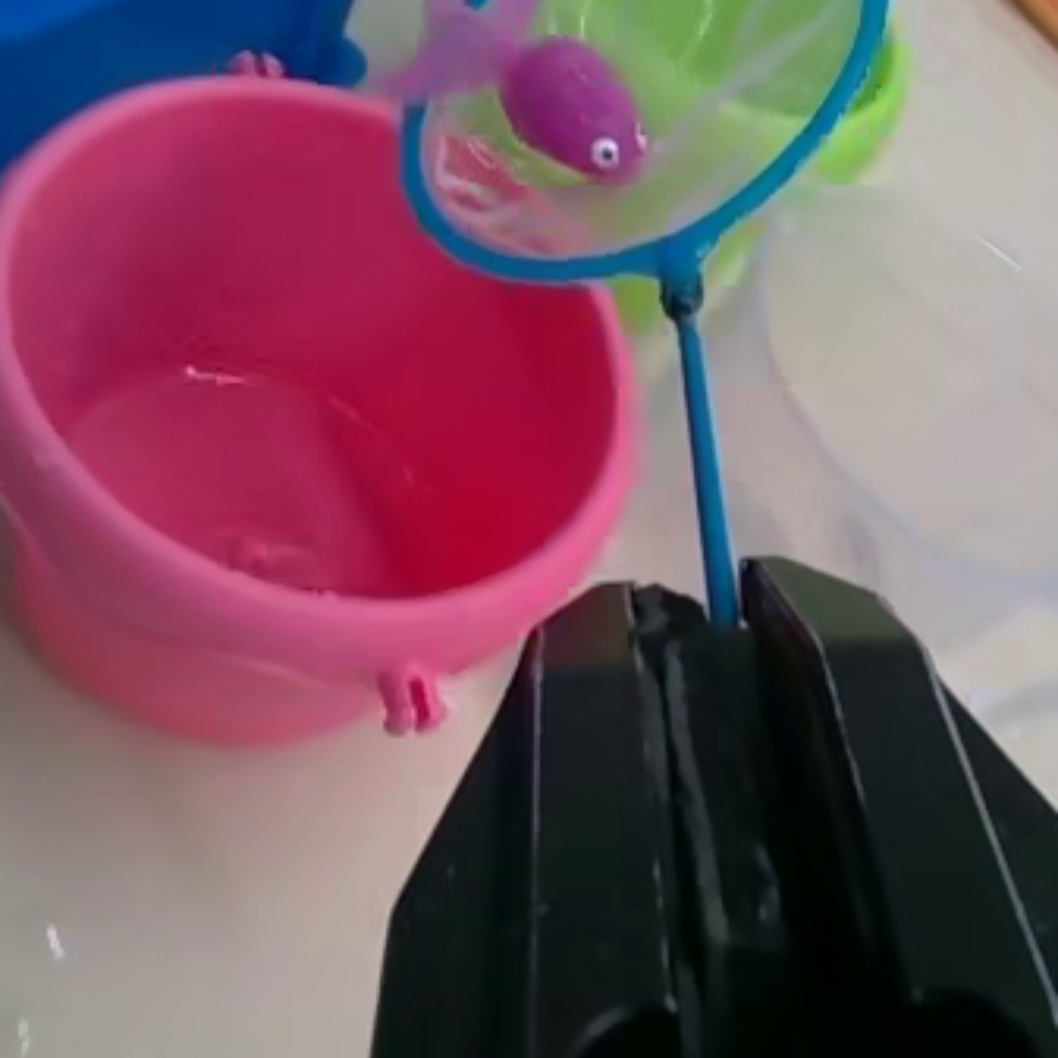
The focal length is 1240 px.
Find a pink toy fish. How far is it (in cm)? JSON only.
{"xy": [566, 98], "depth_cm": 18.5}
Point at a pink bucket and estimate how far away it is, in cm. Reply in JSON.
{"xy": [309, 459], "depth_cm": 26.4}
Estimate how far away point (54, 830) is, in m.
0.22
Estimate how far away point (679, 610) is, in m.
0.08
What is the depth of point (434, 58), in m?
0.19
